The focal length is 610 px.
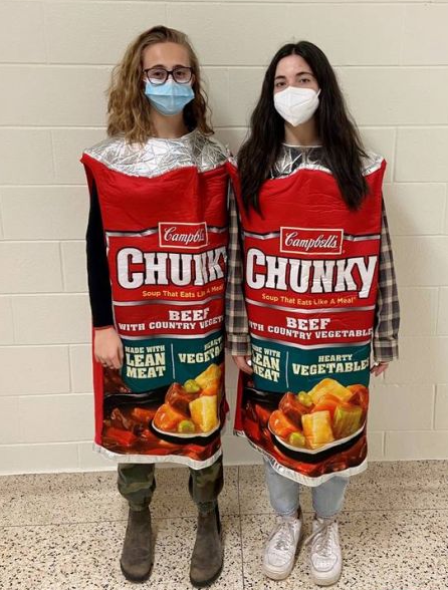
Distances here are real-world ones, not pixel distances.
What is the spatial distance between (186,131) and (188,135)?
0.09 meters

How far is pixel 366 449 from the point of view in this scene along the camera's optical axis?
1.72m

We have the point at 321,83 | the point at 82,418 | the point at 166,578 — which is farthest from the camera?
the point at 82,418

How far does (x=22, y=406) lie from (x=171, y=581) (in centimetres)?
76

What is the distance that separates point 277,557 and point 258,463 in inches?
16.3

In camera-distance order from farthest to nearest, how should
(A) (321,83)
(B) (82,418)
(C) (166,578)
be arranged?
(B) (82,418) → (C) (166,578) → (A) (321,83)

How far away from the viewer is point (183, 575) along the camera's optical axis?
1794 millimetres

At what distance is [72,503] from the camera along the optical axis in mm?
2083

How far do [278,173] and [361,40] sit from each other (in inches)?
22.4

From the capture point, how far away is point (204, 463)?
1.71m

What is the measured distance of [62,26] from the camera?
175cm

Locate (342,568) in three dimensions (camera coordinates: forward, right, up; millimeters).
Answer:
(1795, 348, -806)

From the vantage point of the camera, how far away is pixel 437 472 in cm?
215

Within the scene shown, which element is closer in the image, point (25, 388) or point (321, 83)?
point (321, 83)

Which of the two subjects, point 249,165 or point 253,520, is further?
point 253,520

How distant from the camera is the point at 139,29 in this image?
1.76 metres

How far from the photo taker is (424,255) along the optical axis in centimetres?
196

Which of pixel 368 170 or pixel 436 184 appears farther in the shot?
pixel 436 184

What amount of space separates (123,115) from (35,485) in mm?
1312

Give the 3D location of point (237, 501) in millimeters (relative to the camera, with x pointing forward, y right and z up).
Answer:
(2077, 46, -704)

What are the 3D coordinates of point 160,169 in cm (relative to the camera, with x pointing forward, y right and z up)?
(152, -16, 32)

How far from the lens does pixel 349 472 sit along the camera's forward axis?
1683 millimetres

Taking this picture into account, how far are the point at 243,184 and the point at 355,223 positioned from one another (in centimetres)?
30
